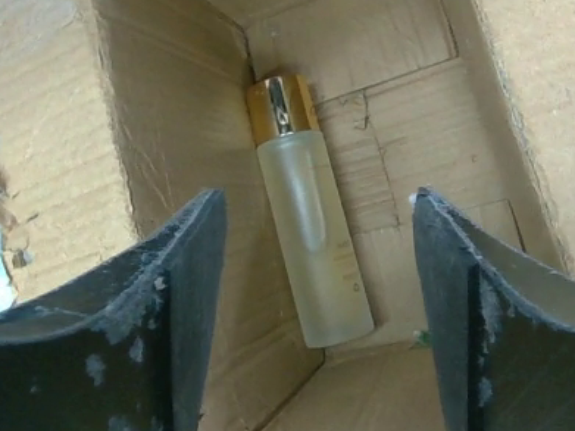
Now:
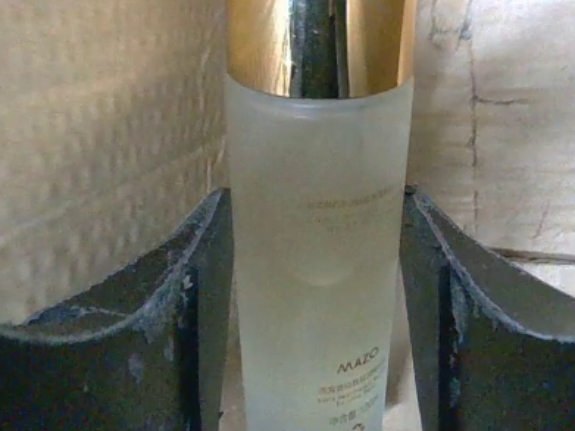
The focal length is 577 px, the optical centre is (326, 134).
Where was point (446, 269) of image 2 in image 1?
on the gripper
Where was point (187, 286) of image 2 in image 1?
on the gripper
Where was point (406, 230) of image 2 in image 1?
on the gripper
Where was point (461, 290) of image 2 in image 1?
on the gripper
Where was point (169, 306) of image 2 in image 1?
on the gripper
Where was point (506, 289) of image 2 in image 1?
on the gripper
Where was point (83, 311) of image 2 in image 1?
on the gripper
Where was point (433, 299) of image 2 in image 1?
on the gripper
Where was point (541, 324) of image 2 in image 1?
on the gripper
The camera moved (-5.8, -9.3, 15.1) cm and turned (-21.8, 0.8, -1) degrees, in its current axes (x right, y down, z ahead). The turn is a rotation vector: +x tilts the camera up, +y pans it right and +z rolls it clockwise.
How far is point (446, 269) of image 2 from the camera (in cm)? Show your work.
Same point in image 1: it moves with the camera, so can't triangulate
Estimated depth ~ 9.4 cm
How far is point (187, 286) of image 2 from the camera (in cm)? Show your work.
Same point in image 1: it moves with the camera, so can't triangulate
Estimated depth ~ 9.2 cm
